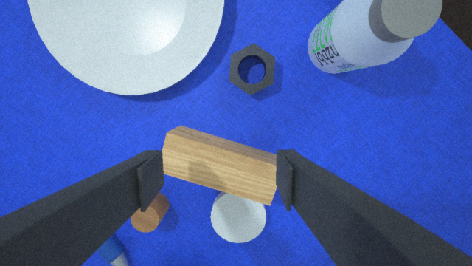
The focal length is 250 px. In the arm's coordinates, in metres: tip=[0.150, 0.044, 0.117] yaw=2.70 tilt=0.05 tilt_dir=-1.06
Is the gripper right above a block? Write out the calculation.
Block: at (220, 164)
Spot straight below the gripper: (224, 151)
Offset right in the image ≈ -0.004 m
Offset up in the image ≈ -0.011 m
Image right, in the arm's axes = (cos(yaw), sin(yaw)) = (cos(2.70), sin(2.70)) = (-0.904, 0.427)
Image up, in the arm's axes = (-sin(yaw), cos(yaw)) = (-0.427, -0.904)
Move = offset right × image right + offset up × image up = -0.004 × (-0.904, 0.427) + (-0.011) × (-0.427, -0.904) = (0.008, 0.008) m
Goal = tip + move = (0.150, 0.044) + (0.008, 0.008) = (0.158, 0.052) m
Length of the move = √(0.008² + 0.008²) = 0.011 m
Lined up (within 0.02 m)? 0.011 < 0.02, so yes
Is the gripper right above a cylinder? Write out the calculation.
Cylinder: at (150, 215)
Spot straight below the gripper: (224, 151)
Offset right in the image ≈ -0.071 m
Offset up in the image ≈ -0.063 m
Image right, in the arm's axes = (cos(yaw), sin(yaw)) = (cos(2.70), sin(2.70)) = (-0.904, 0.427)
Image up, in the arm's axes = (-sin(yaw), cos(yaw)) = (-0.427, -0.904)
Move = offset right × image right + offset up × image up = -0.071 × (-0.904, 0.427) + (-0.063) × (-0.427, -0.904) = (0.091, 0.027) m
Goal = tip + move = (0.150, 0.044) + (0.091, 0.027) = (0.241, 0.071) m
Length of the move = √(0.091² + 0.027²) = 0.095 m
Lined up (within 0.02 m)? 0.095 ≥ 0.02, so no
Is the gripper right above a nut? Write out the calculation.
Nut: at (254, 54)
Spot straight below the gripper: (224, 151)
Offset right in the image ≈ 0.025 m
Offset up in the image ≈ 0.080 m
Image right, in the arm's axes = (cos(yaw), sin(yaw)) = (cos(2.70), sin(2.70)) = (-0.904, 0.427)
Image up, in the arm's axes = (-sin(yaw), cos(yaw)) = (-0.427, -0.904)
Move = offset right × image right + offset up × image up = 0.025 × (-0.904, 0.427) + 0.080 × (-0.427, -0.904) = (-0.057, -0.062) m
Goal = tip + move = (0.150, 0.044) + (-0.057, -0.062) = (0.093, -0.018) m
Length of the move = √((-0.057)² + (-0.062)²) = 0.084 m
Lined up (within 0.02 m)? 0.084 ≥ 0.02, so no
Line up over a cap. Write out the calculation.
Cap: at (237, 218)
Spot straight below the gripper: (224, 151)
Offset right in the image ≈ 0.010 m
Offset up in the image ≈ -0.075 m
Image right, in the arm's axes = (cos(yaw), sin(yaw)) = (cos(2.70), sin(2.70)) = (-0.904, 0.427)
Image up, in the arm's axes = (-sin(yaw), cos(yaw)) = (-0.427, -0.904)
Move = offset right × image right + offset up × image up = 0.010 × (-0.904, 0.427) + (-0.075) × (-0.427, -0.904) = (0.023, 0.072) m
Goal = tip + move = (0.150, 0.044) + (0.023, 0.072) = (0.173, 0.116) m
Length of the move = √(0.023² + 0.072²) = 0.076 m
Lined up to begin with (within 0.02 m)? 0.076 ≥ 0.02, so no
